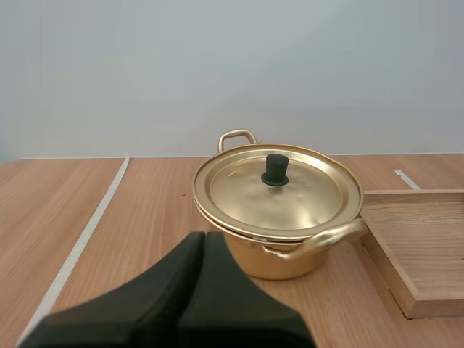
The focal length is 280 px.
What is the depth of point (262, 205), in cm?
25.6
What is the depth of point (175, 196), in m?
0.39
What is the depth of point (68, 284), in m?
0.26
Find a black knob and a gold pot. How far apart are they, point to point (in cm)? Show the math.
Black knob: at (274, 177), depth ≈ 27.5 cm
Gold pot: at (284, 202), depth ≈ 25.7 cm
Offset across the image ≈ 2.4 cm
Depth offset = 27.5 - 25.7 = 1.8 cm
Straight-line distance = √(offset across the image² + depth offset²) = √(2.4² + 1.8²) = 3.0 cm
